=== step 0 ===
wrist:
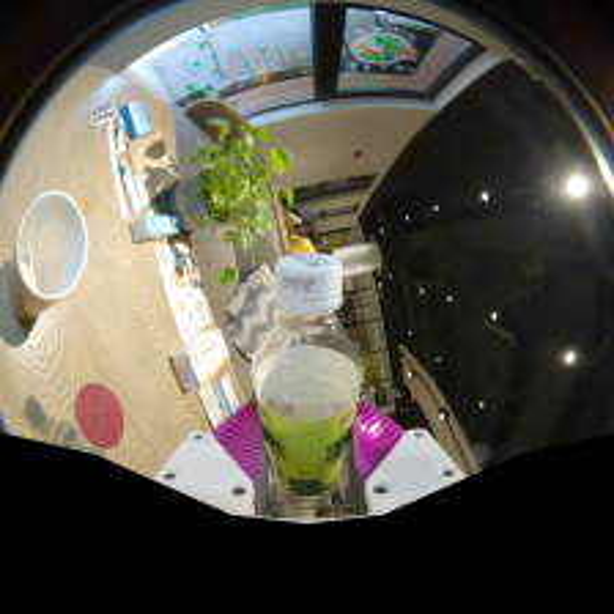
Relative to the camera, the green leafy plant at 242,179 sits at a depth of 0.43 metres.
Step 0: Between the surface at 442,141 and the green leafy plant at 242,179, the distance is 3.11 metres.
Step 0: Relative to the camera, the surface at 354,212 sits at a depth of 5.47 metres.
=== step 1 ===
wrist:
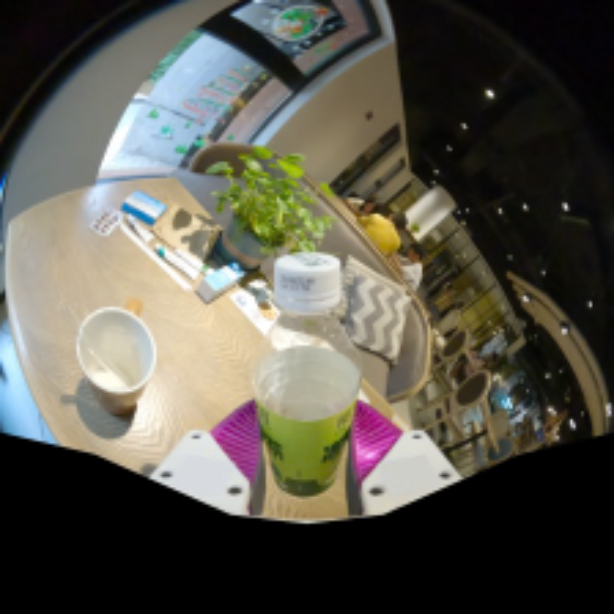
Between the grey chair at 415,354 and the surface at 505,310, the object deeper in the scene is the surface at 505,310.
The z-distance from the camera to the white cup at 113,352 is 0.21 metres.
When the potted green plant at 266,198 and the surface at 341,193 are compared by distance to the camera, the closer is the potted green plant at 266,198.
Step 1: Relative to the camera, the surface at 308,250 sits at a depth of 0.49 metres.
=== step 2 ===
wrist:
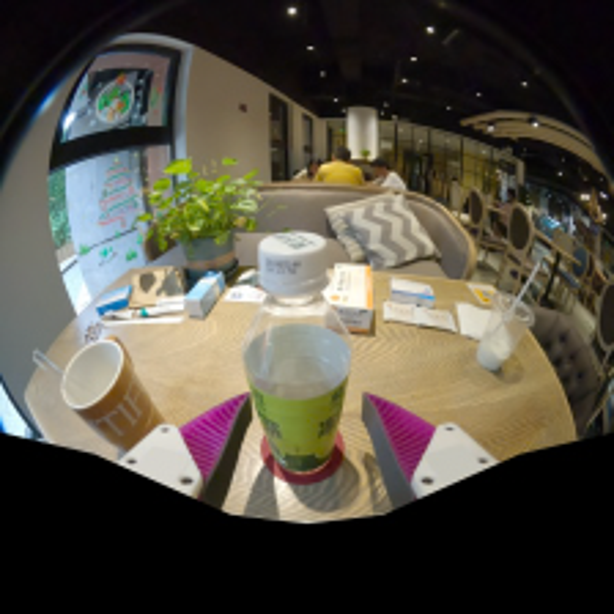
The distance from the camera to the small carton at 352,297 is 0.38 metres.
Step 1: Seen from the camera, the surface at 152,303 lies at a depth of 0.35 metres.
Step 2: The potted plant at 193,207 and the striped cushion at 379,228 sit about 0.94 metres from each other.
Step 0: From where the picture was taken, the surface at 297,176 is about 2.88 metres away.
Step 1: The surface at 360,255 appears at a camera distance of 1.46 metres.
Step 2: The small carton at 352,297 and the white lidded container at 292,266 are 0.30 metres apart.
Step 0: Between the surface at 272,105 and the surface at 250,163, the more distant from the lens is the surface at 272,105.
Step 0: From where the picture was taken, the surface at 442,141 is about 2.11 metres away.
